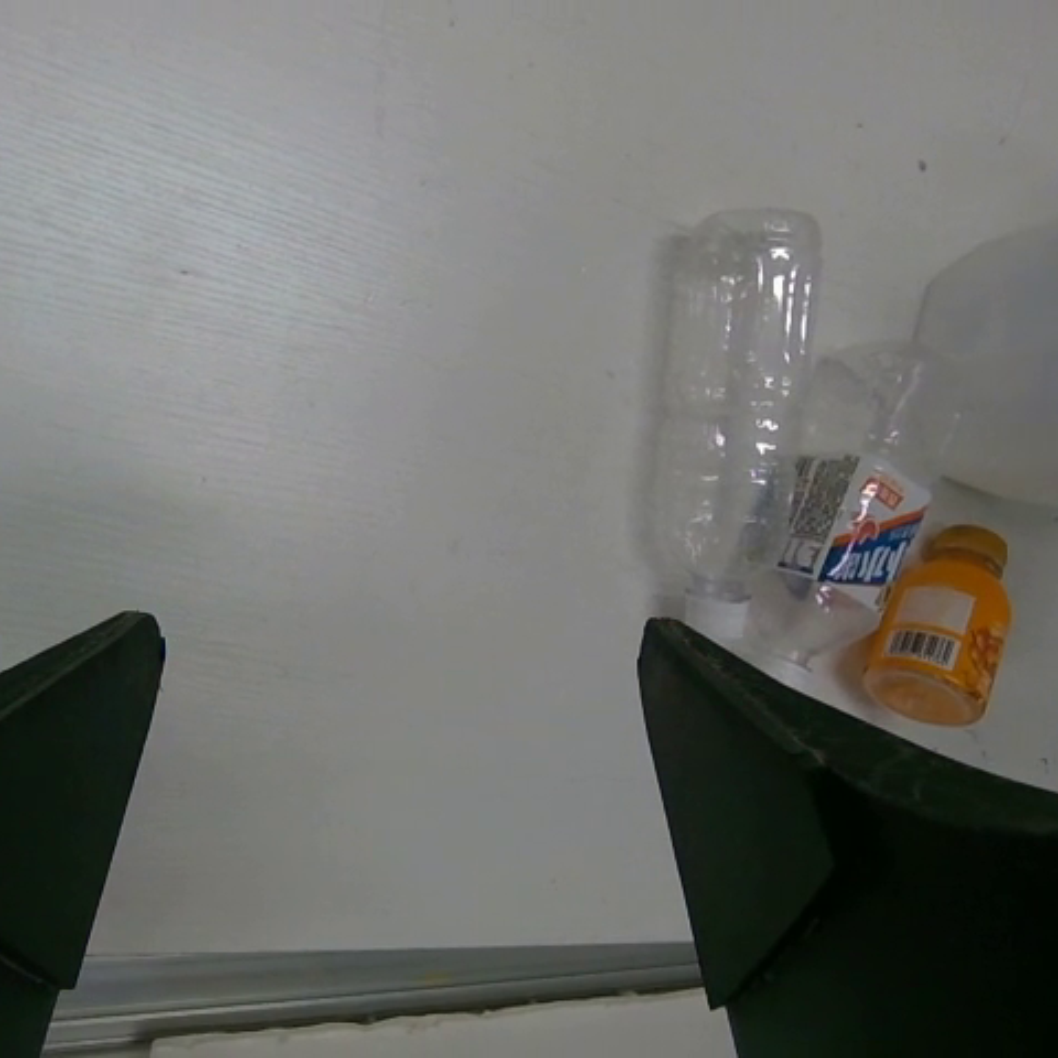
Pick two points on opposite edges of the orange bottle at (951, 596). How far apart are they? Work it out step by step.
Physical size ≈ 12.3 cm
Endpoints: (917, 717), (972, 526)
Size in the image = sqrt((972 - 917)^2 + (717 - 526)^2) = 199 px
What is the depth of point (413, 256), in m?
0.393
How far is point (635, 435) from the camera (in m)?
0.451
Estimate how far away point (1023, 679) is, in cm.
60.1
